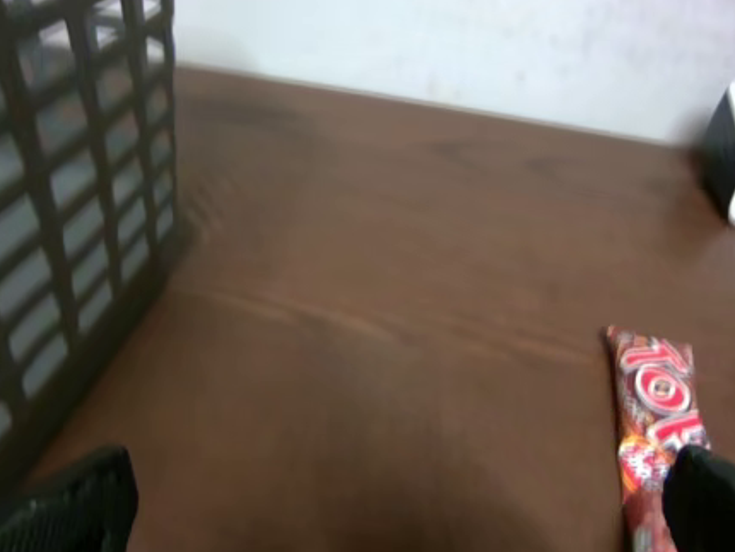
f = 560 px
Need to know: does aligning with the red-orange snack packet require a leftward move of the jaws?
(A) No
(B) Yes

A

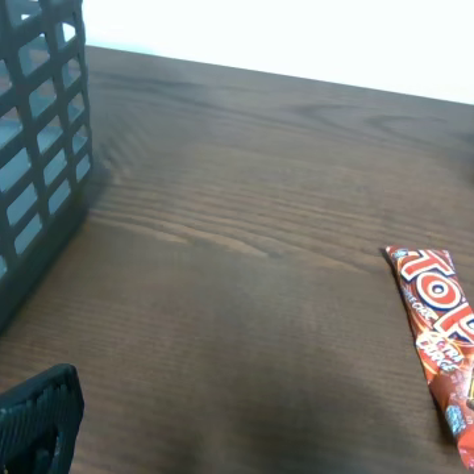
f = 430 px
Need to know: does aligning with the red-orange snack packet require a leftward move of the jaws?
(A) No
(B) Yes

A

